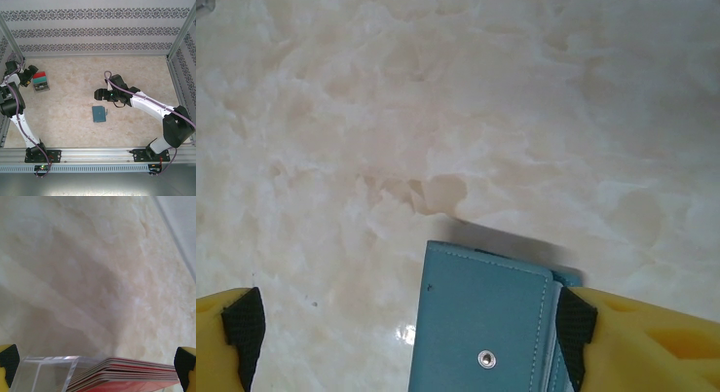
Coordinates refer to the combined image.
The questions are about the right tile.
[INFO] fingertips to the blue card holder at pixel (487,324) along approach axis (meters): 0.070
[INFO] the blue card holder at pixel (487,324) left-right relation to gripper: right
